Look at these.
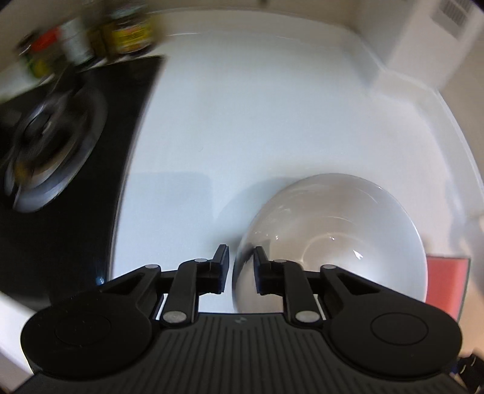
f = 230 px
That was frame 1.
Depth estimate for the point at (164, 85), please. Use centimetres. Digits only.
26.9
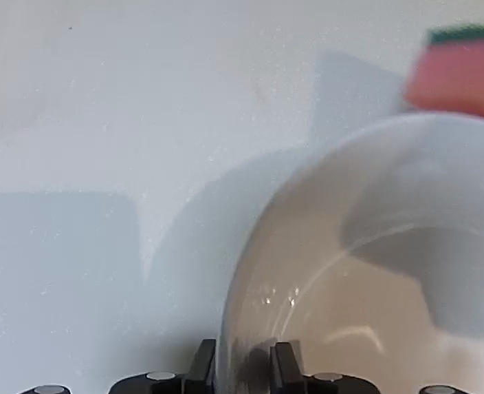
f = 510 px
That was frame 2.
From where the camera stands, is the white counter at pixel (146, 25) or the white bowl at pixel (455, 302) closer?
white bowl
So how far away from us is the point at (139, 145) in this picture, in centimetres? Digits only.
21.4
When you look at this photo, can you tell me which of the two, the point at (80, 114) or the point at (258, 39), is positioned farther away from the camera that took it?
point at (258, 39)
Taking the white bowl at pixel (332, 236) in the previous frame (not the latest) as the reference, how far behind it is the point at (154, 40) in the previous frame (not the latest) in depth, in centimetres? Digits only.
14.1
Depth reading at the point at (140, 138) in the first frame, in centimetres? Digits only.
23.5
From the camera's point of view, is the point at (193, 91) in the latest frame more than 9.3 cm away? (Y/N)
Y
